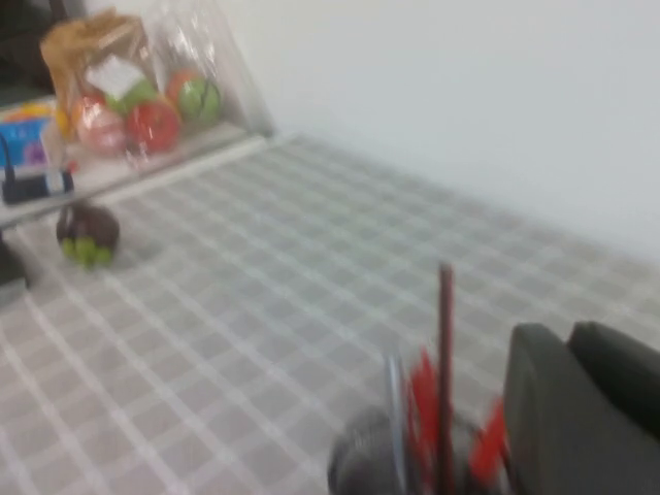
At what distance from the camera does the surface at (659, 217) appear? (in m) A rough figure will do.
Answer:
Roughly 0.52 m
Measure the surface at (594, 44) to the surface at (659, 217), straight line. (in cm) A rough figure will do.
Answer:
Roughly 15 cm
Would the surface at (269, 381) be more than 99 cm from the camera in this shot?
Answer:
Nope
